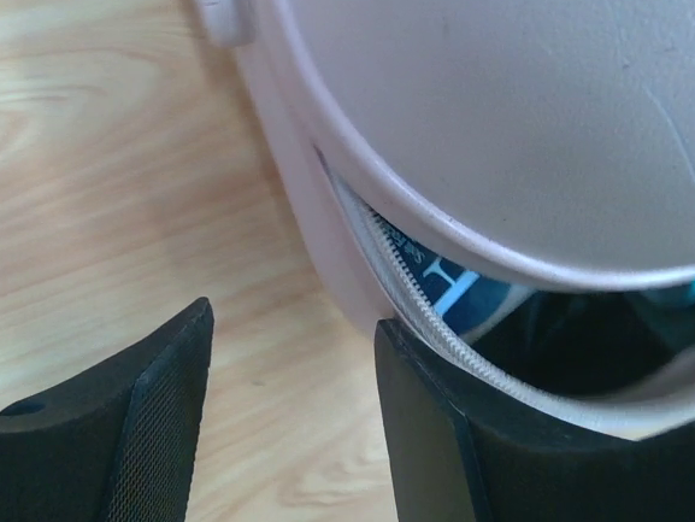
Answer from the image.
The distance between the lens and pixel (x=168, y=474) is 100 millimetres.
Between pixel (x=155, y=104) and pixel (x=4, y=122), the distance is 67 millimetres.
The distance between the lens and pixel (x=155, y=104) is 238 millimetres.
By my estimate, pixel (x=289, y=240) is 249 millimetres from the camera.
The straight-line distance between pixel (x=243, y=141) and pixel (x=168, y=474) is 179 millimetres.
In this image, the depth of pixel (x=376, y=450) is roughly 250 millimetres.
